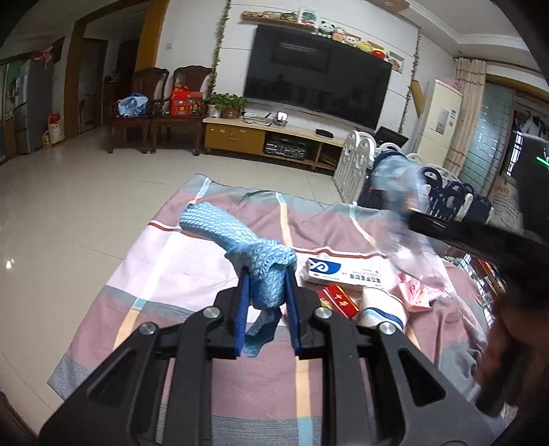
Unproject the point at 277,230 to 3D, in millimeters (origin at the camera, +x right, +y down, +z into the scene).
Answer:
(22, 18, 403)

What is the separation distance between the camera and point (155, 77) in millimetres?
1880

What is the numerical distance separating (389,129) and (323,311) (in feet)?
9.083

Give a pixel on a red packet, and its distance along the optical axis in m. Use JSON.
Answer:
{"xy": [338, 302], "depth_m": 0.258}

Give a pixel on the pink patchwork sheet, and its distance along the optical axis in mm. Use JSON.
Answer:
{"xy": [164, 274], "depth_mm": 266}

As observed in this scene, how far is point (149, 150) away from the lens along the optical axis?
2.018 meters

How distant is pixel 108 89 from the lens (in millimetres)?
2572

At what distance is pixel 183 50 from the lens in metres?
1.799

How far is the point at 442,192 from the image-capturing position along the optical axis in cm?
127.9

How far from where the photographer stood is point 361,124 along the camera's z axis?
7.217 feet

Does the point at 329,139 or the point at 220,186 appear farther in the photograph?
the point at 329,139

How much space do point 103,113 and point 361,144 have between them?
4.454m

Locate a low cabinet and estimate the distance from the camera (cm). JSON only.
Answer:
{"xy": [268, 137], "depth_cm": 203.1}

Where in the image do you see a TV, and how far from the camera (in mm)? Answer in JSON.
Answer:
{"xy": [316, 85], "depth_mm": 1998}

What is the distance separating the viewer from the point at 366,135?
73.19 inches

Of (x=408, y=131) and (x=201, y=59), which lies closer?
(x=201, y=59)

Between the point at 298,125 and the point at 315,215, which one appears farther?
the point at 298,125

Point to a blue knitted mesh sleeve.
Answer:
(237, 240)

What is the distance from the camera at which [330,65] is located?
72.26 inches

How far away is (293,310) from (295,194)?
1.660 metres

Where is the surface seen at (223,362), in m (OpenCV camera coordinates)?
(-0.046, 0.152, 0.186)

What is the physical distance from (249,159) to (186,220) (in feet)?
7.015

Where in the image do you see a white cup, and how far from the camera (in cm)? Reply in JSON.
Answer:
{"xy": [381, 308], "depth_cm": 23.7}
